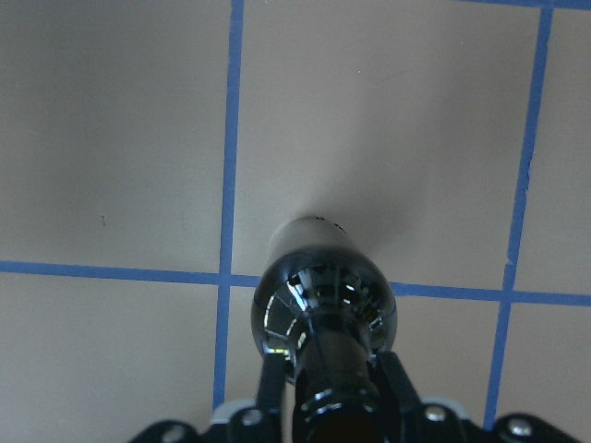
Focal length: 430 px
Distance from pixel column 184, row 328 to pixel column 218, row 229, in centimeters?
9.2 centimeters.
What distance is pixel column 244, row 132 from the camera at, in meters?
0.343 meters.
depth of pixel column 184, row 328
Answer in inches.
14.4 inches.
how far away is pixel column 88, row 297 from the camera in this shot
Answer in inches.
14.3 inches.
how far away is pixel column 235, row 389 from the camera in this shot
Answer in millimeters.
374 millimeters.
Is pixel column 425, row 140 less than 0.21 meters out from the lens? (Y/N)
N.
